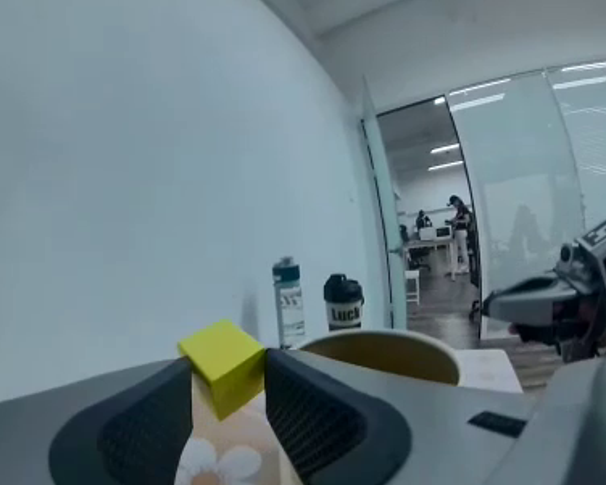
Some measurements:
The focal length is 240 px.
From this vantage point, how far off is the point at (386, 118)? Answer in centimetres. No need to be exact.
About 259 centimetres
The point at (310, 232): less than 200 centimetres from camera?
Yep
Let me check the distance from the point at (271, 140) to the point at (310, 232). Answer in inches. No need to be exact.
About 16 inches
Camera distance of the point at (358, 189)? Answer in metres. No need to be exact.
About 2.01 metres
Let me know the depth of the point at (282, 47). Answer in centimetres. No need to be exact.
About 115 centimetres
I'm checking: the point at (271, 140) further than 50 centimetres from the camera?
Yep
